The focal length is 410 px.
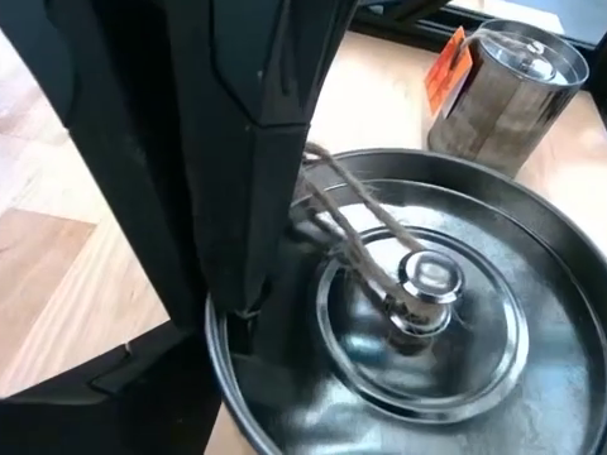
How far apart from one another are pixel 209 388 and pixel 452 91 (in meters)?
0.252

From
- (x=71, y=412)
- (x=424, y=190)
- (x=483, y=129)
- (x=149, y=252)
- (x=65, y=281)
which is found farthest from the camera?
(x=483, y=129)

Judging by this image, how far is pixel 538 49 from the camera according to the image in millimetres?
249

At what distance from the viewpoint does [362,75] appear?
368 mm

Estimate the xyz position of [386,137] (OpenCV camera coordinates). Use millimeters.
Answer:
(66, -71, 319)

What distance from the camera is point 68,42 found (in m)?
0.056

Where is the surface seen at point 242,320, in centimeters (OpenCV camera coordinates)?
(-1.2, 1.9, 8.5)

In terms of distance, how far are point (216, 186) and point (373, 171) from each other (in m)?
0.053

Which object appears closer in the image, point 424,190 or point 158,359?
point 158,359

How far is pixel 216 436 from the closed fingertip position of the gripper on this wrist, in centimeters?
11.8

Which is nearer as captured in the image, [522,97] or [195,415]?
[195,415]

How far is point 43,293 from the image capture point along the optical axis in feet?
0.706

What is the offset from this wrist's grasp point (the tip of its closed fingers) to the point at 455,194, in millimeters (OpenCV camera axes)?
(17, -29, -7)

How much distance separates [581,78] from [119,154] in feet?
0.905

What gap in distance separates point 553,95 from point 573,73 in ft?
0.081

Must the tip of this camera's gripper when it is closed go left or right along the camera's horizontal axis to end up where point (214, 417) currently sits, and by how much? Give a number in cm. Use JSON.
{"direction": "left", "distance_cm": 4.1}

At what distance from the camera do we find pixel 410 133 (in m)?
0.326

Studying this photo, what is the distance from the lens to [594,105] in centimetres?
39.0

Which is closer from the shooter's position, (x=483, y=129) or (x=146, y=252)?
(x=146, y=252)

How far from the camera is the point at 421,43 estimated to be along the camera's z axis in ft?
1.340

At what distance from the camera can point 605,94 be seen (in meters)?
0.399

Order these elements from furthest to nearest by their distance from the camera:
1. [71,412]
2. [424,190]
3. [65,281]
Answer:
[65,281], [424,190], [71,412]

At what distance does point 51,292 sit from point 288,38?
21.3 centimetres

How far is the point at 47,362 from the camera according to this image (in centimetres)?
19.5

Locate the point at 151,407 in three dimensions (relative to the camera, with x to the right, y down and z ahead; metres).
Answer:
(-0.025, 0.030, 0.070)

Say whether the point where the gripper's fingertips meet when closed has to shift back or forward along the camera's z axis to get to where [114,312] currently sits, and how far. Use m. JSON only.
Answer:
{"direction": "forward", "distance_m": 0.105}

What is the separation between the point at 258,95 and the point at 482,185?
68 mm
